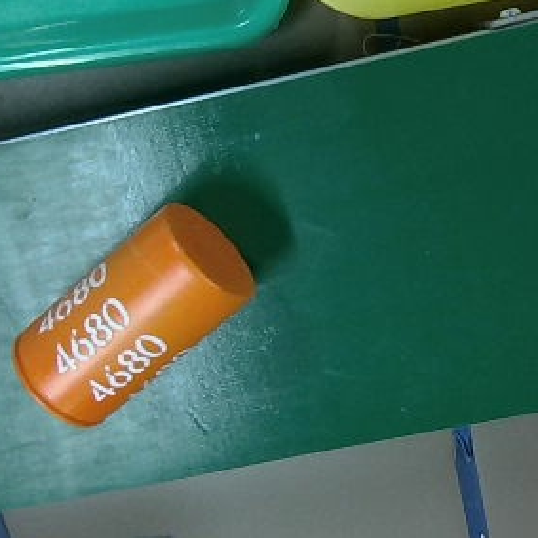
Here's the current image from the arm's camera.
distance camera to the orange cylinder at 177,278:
12 inches.
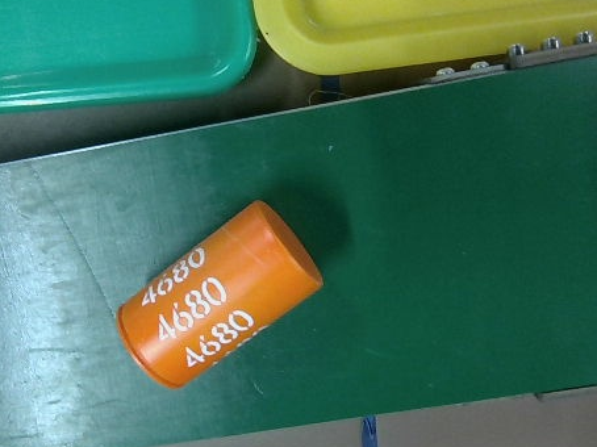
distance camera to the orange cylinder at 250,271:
10 inches.
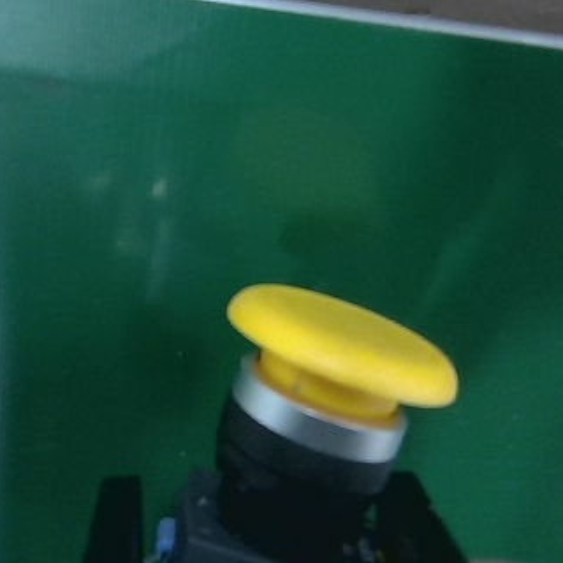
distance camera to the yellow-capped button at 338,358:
5 inches.
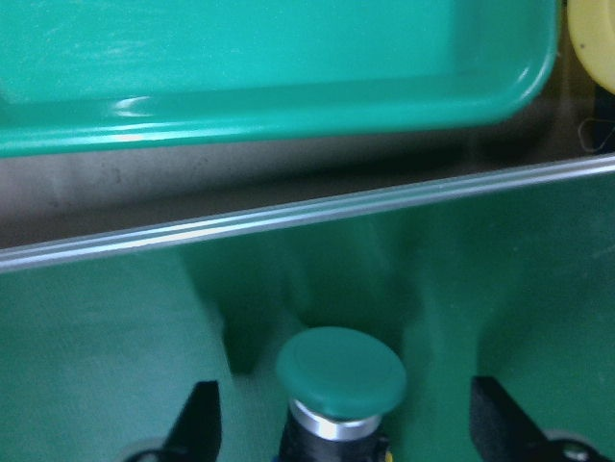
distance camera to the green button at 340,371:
5 inches.
